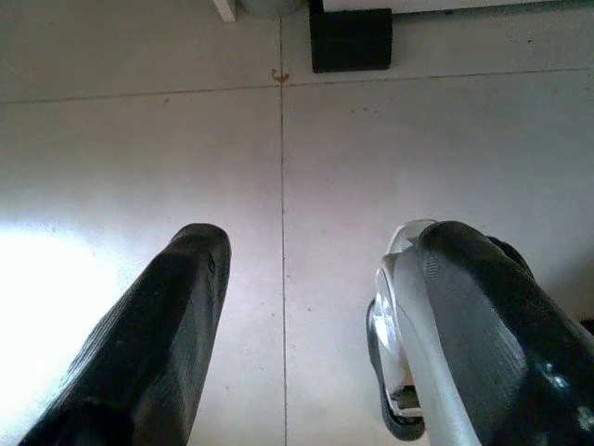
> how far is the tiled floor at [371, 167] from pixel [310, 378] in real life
Around 32.6 centimeters.
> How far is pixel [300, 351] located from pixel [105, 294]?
About 31.4 centimeters, straight-line.
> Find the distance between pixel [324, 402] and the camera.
55.5 centimeters or so.
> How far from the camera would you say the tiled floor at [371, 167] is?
Depth: 57.2 centimeters.
